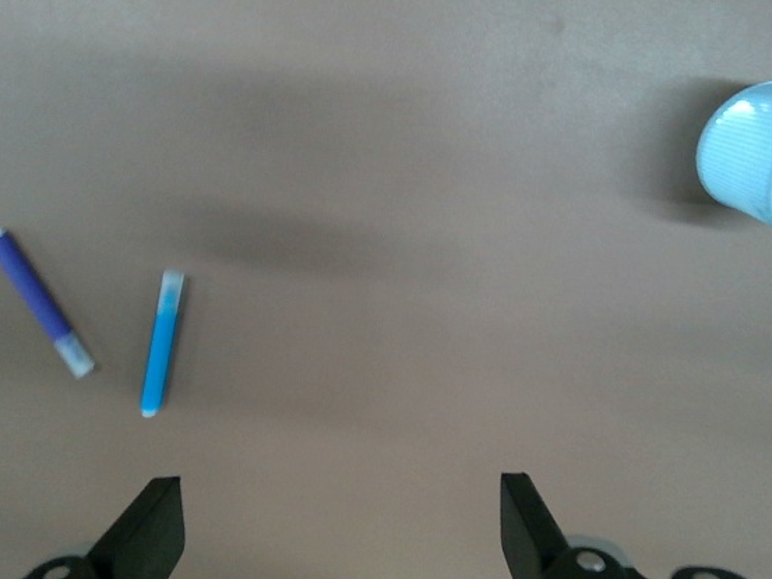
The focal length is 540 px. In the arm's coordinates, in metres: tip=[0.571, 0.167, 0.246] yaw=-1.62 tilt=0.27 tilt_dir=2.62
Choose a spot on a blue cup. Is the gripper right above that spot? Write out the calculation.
Blue cup: at (760, 141)
Spot straight below the gripper: (400, 251)
Offset right in the image ≈ 0.194 m
Offset up in the image ≈ 0.085 m
Image right, in the arm's axes = (cos(yaw), sin(yaw)) = (cos(-1.62), sin(-1.62)) = (-0.049, -0.999)
Image up, in the arm's axes = (-sin(yaw), cos(yaw)) = (0.999, -0.049)
Move = offset right · image right + offset up · image up = 0.194 · (-0.049, -0.999) + 0.085 · (0.999, -0.049) = (0.075, -0.198) m
New position = tip + move = (0.571, 0.167) + (0.075, -0.198) = (0.646, -0.031) m
Distance to move = √(0.075² + (-0.198)²) = 0.212 m
Lined up (within 0.02 m)? 0.212 ≥ 0.02, so no
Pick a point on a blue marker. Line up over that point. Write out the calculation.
Blue marker: at (171, 288)
Spot straight below the gripper: (400, 251)
Offset right in the image ≈ -0.178 m
Offset up in the image ≈ -0.031 m
Image right, in the arm's axes = (cos(yaw), sin(yaw)) = (cos(-1.62), sin(-1.62)) = (-0.049, -0.999)
Image up, in the arm's axes = (-sin(yaw), cos(yaw)) = (0.999, -0.049)
Move = offset right · image right + offset up · image up = -0.178 · (-0.049, -0.999) + (-0.031) · (0.999, -0.049) = (-0.022, 0.179) m
New position = tip + move = (0.571, 0.167) + (-0.022, 0.179) = (0.549, 0.346) m
Distance to move = √((-0.022)² + 0.179²) = 0.180 m
Lined up before the move (within 0.02 m)? 0.180 ≥ 0.02, so no
